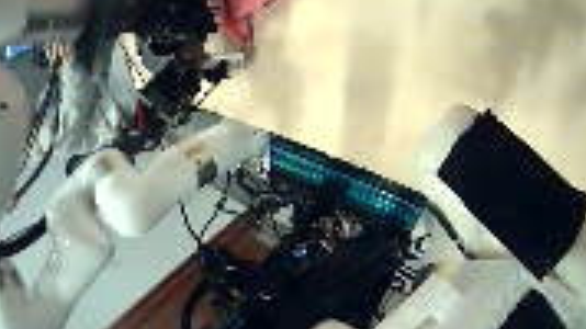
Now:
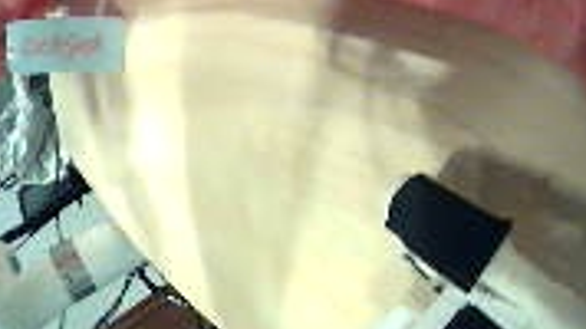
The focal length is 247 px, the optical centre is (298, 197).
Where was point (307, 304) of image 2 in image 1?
[429, 83]
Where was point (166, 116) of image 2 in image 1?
[342, 1]
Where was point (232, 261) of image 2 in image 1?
[380, 76]
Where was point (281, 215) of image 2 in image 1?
[417, 34]
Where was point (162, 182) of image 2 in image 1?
[327, 43]
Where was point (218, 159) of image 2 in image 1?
[382, 16]
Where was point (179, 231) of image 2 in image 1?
[333, 76]
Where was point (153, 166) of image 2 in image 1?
[319, 35]
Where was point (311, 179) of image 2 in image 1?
[432, 15]
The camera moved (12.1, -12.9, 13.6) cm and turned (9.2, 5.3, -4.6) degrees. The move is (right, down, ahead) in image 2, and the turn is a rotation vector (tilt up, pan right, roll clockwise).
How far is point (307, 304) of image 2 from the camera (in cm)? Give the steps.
In image 1: (429, 83)
Lens distortion: too large to triangulate
Depth by eye: about 12.5 cm
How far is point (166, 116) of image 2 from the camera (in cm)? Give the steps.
In image 1: (342, 1)
Lens distortion: too large to triangulate
Depth by eye: about 13.2 cm
